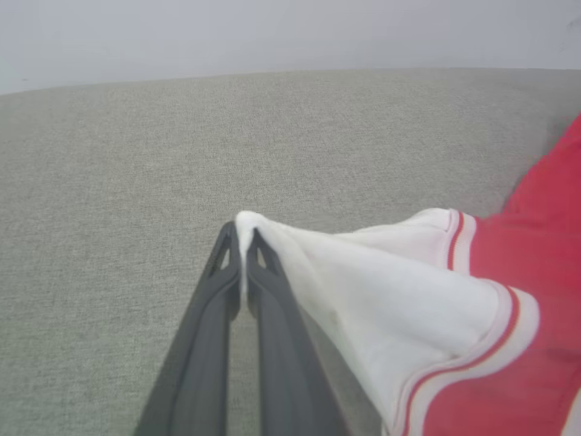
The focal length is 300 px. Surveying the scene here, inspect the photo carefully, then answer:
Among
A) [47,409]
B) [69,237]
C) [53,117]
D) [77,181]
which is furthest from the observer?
[53,117]

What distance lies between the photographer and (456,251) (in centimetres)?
20.3

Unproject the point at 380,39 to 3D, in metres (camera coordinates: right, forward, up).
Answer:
(0.174, 0.576, 0.344)

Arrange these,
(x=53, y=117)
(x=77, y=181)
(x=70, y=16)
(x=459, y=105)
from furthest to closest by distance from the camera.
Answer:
(x=70, y=16), (x=459, y=105), (x=53, y=117), (x=77, y=181)

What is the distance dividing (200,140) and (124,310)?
0.16 m

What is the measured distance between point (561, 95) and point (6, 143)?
24.99 inches

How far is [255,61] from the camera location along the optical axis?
0.55 m

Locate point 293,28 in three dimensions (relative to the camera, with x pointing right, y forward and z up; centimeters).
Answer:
(0.6, 52.6, 34.5)

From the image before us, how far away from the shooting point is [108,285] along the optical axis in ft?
0.55

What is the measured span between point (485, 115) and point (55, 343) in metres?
0.42

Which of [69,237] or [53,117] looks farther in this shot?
[53,117]

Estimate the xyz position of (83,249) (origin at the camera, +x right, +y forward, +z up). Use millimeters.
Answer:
(-135, 179, -21)

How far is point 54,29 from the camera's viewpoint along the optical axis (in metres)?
0.44

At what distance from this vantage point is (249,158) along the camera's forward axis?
0.25m

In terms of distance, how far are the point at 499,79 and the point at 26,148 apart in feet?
1.84

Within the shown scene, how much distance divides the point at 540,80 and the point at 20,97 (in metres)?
0.68

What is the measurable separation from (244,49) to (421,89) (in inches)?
13.16

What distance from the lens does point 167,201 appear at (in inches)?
8.34

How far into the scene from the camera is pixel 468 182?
25.4cm

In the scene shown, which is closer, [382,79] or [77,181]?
[77,181]

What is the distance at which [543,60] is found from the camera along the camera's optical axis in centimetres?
69.7

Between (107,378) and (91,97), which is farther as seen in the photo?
(91,97)

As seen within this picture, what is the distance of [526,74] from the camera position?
43.4 cm
